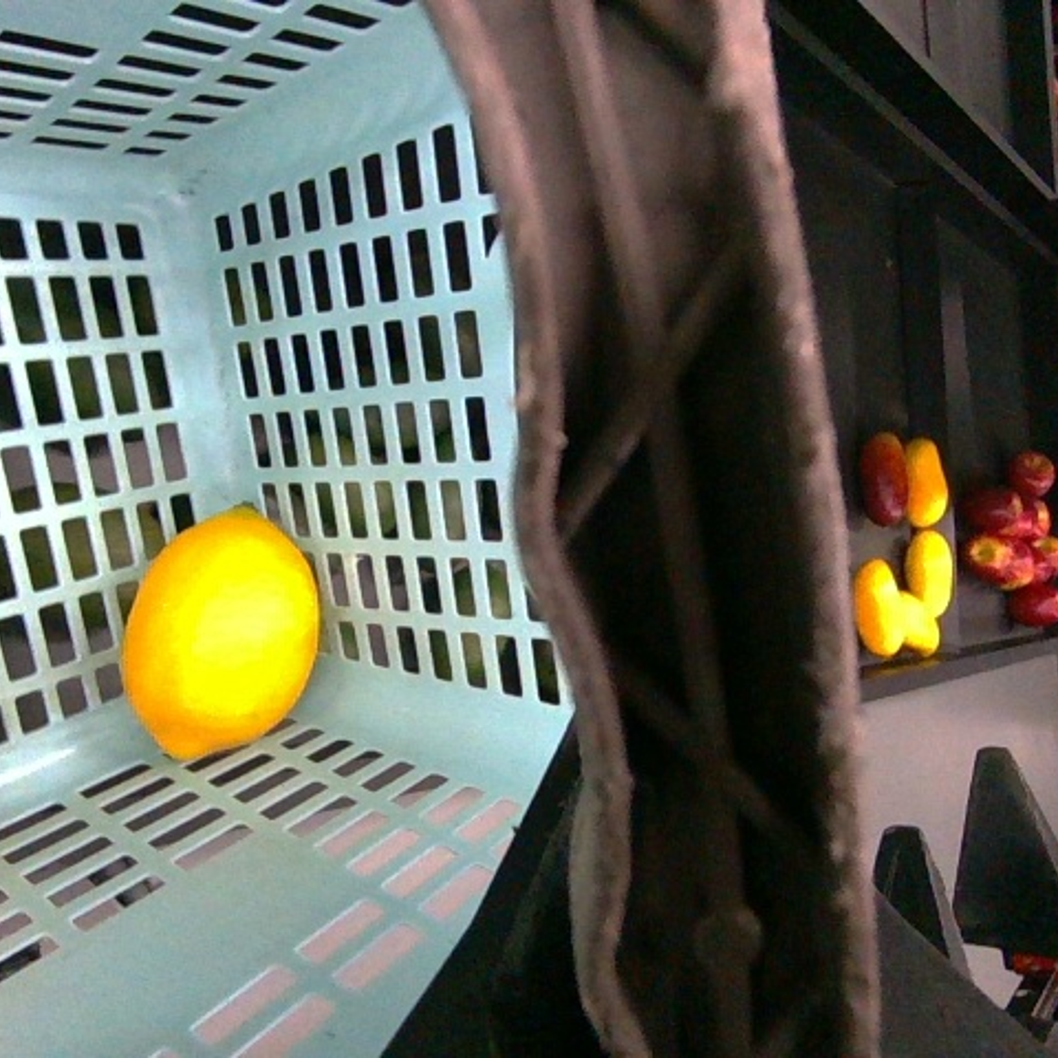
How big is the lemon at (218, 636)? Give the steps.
Physical span: about 7.2 cm
Endpoints: (133, 705), (307, 566)
Apparent span = sqrt((307 - 133)^2 + (705 - 566)^2) = 223 px
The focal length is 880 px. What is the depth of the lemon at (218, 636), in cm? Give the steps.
Depth = focal length * physical span / apparent span = 880 * 7.2 / 223 = 28.4 cm
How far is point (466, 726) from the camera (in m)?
0.306
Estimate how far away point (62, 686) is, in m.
0.294
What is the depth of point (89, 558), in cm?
29.7
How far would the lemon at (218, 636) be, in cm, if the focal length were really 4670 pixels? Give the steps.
Depth = focal length * physical span / apparent span = 4670 * 7.2 / 223 = 150.8 cm
